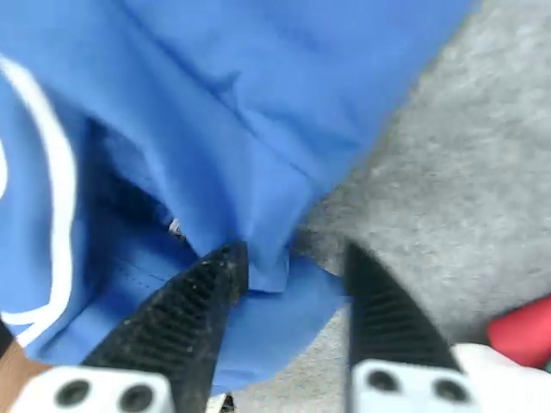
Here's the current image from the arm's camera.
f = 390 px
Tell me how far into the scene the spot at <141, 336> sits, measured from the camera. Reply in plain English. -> The z-distance from the camera to the spot at <141, 336> is 8.9 cm.
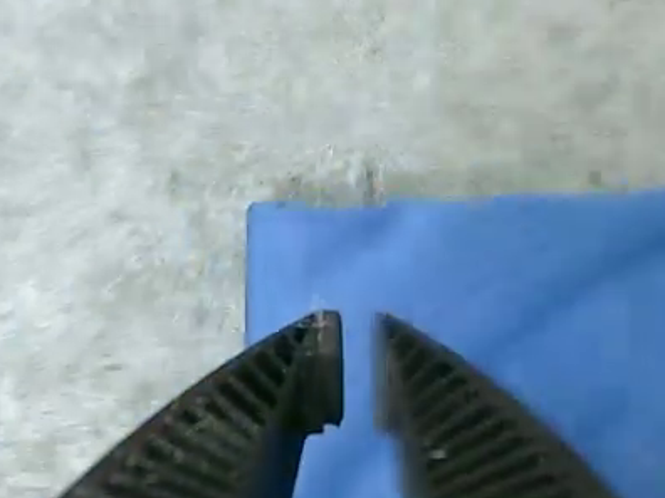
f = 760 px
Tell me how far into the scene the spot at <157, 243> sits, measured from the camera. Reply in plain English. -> The z-distance from the camera to the spot at <157, 243> is 21.9 cm.
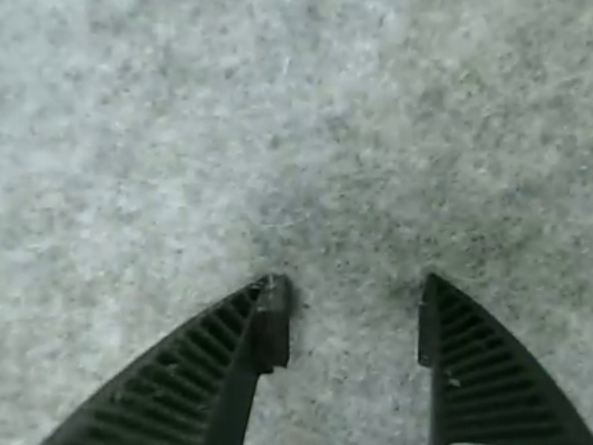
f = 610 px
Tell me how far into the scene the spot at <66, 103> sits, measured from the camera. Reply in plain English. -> The z-distance from the camera to the spot at <66, 103> is 10.6 cm.
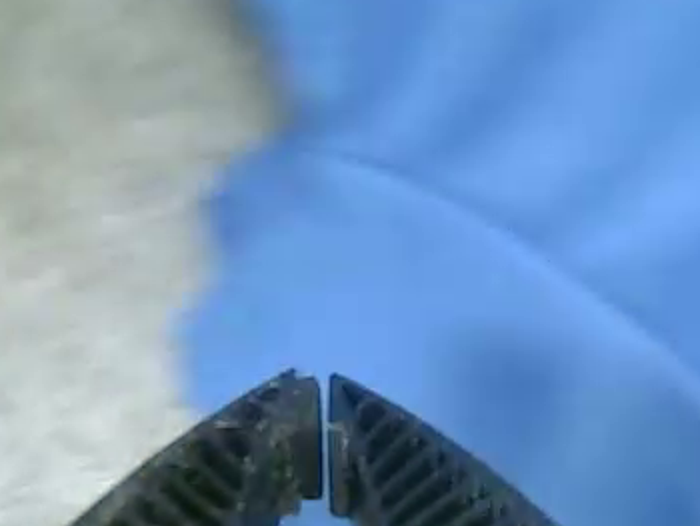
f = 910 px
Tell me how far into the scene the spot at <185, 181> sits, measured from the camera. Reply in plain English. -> The z-distance from the camera to the spot at <185, 181> is 15.8 cm.
